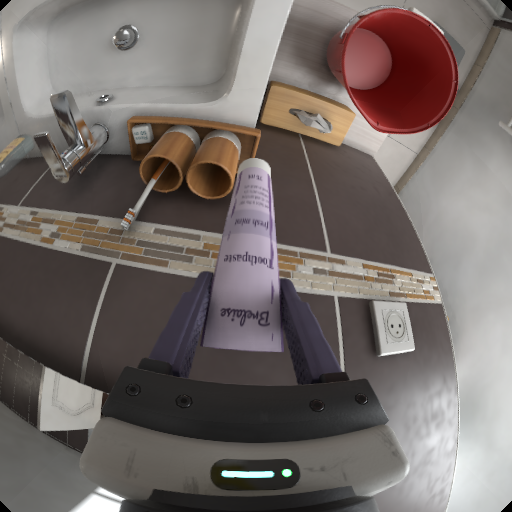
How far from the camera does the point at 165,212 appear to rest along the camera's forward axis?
292mm

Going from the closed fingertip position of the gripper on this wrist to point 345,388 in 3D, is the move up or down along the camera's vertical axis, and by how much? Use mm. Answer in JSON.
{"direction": "down", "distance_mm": 19}

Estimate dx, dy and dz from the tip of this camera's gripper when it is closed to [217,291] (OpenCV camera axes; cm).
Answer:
(-1.6, 0.0, -3.1)

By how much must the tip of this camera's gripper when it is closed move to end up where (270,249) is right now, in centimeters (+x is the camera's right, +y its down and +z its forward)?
(1.9, -2.7, -1.3)

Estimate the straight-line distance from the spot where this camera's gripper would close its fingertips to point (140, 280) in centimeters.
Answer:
14.5

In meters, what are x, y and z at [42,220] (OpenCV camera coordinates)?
(-0.359, -0.060, 0.227)

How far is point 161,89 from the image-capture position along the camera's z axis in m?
0.296

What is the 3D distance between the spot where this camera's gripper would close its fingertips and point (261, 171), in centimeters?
10.4

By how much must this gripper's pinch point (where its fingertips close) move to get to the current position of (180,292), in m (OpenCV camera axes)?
(-0.079, 0.020, 0.068)

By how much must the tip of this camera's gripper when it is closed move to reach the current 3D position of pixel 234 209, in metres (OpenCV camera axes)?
(-0.009, -0.060, 0.000)

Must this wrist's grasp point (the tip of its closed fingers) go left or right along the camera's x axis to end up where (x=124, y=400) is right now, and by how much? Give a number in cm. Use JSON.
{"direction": "left", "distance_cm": 2.7}

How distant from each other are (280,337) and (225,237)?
0.081m

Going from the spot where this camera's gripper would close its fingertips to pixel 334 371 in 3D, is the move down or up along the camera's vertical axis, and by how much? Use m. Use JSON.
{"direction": "down", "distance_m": 0.024}

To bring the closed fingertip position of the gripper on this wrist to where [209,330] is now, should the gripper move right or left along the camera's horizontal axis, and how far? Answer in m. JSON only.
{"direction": "left", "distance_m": 0.020}

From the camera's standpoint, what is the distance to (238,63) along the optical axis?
221mm

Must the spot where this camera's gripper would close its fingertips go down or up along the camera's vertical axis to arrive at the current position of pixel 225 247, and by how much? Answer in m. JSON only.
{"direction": "up", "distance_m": 0.029}

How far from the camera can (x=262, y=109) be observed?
0.523m

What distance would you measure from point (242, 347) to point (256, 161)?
0.549 ft

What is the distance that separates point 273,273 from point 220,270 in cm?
3.6

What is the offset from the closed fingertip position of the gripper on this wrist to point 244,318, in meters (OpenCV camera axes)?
(0.001, 0.016, -0.039)
